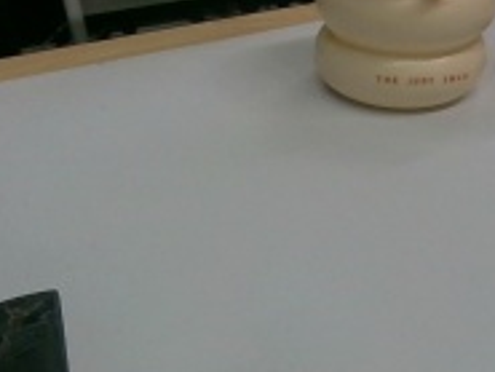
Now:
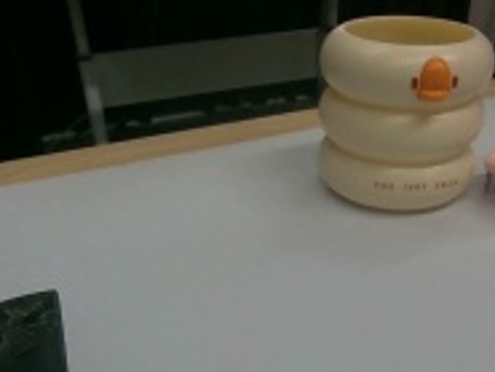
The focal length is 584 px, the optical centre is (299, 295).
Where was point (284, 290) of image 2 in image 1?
[281, 193]
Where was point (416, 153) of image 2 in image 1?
[424, 42]
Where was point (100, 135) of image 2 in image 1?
[81, 40]
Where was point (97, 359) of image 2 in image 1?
[80, 268]
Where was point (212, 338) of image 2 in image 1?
[204, 244]
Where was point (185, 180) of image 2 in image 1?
[171, 79]
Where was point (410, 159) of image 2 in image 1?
[418, 48]
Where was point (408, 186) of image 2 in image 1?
[414, 80]
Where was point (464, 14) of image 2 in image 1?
out of view
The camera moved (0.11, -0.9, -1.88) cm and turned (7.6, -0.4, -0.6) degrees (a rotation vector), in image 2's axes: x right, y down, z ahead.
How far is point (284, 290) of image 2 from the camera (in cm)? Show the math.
Same point in image 1: (281, 193)
Lens distortion: small
Without the rotation = (281, 193) rotated by (-7.6, 0.4, 0.6) degrees = (286, 271)
Parallax in y = 271 - 290 = -19 px
Pixels from centre = 271 - 295 = -24 px
Depth = (focal length · move down - pixels from centre · move ahead) / parallax = (584 · (-0.9) - (-24) · (-1.88)) / (-19) = (-525.6 - 45.12) / (-19) = -570.72 / (-19) = 30.0 cm
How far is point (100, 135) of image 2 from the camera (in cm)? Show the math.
Same point in image 1: (81, 40)
Lens distortion: small
Without the rotation = (81, 40) rotated by (-7.6, 0.4, 0.6) degrees = (98, 126)
Parallax in y = 126 - 135 = -9 px, too small to triangulate
Depth by eye ≈ 166.1 cm
